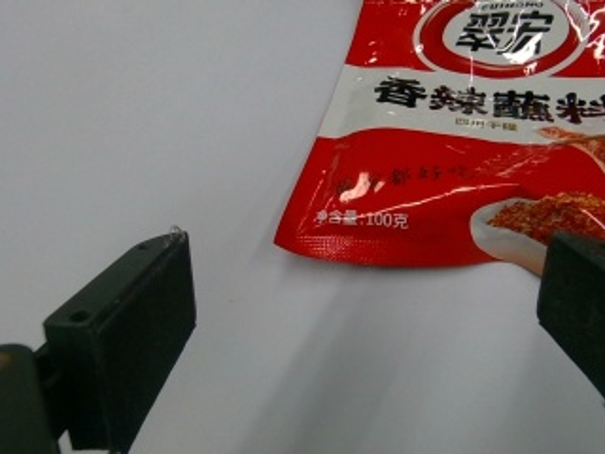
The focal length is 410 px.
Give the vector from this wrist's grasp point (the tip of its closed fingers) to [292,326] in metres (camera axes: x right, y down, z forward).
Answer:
(-0.019, 0.031, 0.045)

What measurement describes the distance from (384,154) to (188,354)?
11.2 cm

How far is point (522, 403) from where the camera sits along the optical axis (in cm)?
13.1

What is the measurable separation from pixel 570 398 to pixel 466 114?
0.402 feet

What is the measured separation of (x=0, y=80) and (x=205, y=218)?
190 millimetres

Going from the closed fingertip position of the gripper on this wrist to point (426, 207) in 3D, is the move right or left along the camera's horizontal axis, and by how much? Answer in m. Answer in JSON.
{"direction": "right", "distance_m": 0.031}

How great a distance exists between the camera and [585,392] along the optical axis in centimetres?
13.0

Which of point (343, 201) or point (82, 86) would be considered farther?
point (82, 86)

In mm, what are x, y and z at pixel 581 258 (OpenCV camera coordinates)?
(56, 6, 79)

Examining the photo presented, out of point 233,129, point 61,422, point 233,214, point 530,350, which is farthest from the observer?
point 233,129

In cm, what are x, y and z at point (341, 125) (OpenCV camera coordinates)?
(1.9, -4.9, 20.0)

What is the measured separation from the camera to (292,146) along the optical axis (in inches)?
8.02

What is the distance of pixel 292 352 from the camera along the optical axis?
0.500 ft

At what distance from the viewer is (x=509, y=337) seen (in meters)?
0.142

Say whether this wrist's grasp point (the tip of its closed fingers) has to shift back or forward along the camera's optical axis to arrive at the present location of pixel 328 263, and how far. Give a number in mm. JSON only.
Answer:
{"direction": "forward", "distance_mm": 56}

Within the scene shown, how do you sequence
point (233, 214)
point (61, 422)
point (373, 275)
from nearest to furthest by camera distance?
point (61, 422)
point (373, 275)
point (233, 214)

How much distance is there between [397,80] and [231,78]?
94 millimetres

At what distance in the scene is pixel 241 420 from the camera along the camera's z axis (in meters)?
0.143

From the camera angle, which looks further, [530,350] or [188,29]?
[188,29]

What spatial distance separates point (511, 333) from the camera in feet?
0.469

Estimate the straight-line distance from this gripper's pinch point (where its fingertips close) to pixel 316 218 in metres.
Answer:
0.053

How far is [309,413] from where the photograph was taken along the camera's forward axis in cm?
14.1

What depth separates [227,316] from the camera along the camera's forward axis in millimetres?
164

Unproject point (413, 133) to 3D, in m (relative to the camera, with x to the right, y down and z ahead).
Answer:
(0.048, -0.041, 0.177)

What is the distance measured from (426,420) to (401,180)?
86 millimetres

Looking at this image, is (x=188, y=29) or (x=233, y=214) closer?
(x=233, y=214)

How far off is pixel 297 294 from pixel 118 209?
0.100 meters
